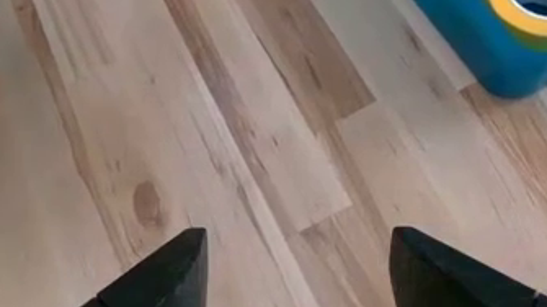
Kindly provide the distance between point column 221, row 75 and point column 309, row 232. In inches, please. 5 in
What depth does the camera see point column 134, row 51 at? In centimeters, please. 37 cm
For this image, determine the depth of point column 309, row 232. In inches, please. 12 in
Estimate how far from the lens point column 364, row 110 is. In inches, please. 13 in
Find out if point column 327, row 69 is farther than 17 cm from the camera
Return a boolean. True
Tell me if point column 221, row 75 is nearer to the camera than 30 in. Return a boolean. True
